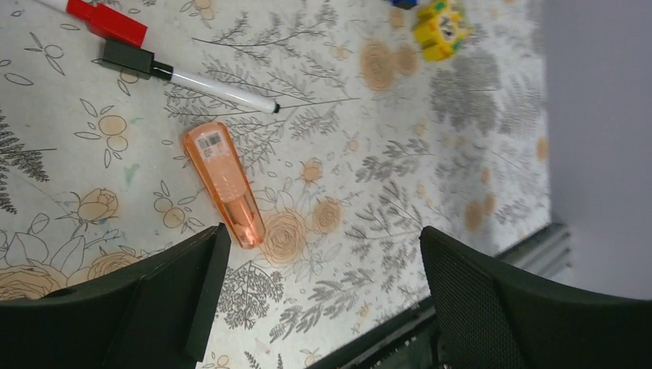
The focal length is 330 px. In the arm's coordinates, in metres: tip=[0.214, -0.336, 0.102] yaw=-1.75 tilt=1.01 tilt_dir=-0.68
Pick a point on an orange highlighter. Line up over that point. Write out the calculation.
Orange highlighter: pixel (209, 146)
Spot straight below the gripper: (248, 213)
Error right in the image ~ -0.026 m
Error up in the image ~ 0.042 m
Image right, in the arm's axes = (cos(yaw), sin(yaw)) = (cos(-1.75), sin(-1.75)) = (-0.178, -0.984)
Image up, in the arm's axes = (-sin(yaw), cos(yaw)) = (0.984, -0.178)
Move = error right * image right + error up * image up = -0.026 * (-0.178, -0.984) + 0.042 * (0.984, -0.178) = (0.046, 0.018) m
New position = tip + move = (0.214, -0.336) + (0.046, 0.018) = (0.260, -0.318) m
Length of the move = sqrt(0.046**2 + 0.018**2) = 0.049 m
Lined up already (within 0.02 m)? 0.049 >= 0.02, so no
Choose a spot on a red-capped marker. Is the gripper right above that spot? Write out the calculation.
Red-capped marker: pixel (111, 24)
Spot straight below the gripper: (248, 213)
Error right in the image ~ -0.073 m
Error up in the image ~ 0.102 m
Image right, in the arm's axes = (cos(yaw), sin(yaw)) = (cos(-1.75), sin(-1.75)) = (-0.178, -0.984)
Image up, in the arm's axes = (-sin(yaw), cos(yaw)) = (0.984, -0.178)
Move = error right * image right + error up * image up = -0.073 * (-0.178, -0.984) + 0.102 * (0.984, -0.178) = (0.113, 0.054) m
New position = tip + move = (0.214, -0.336) + (0.113, 0.054) = (0.327, -0.282) m
Length of the move = sqrt(0.113**2 + 0.054**2) = 0.125 m
Lined up (within 0.02 m)? 0.125 >= 0.02, so no
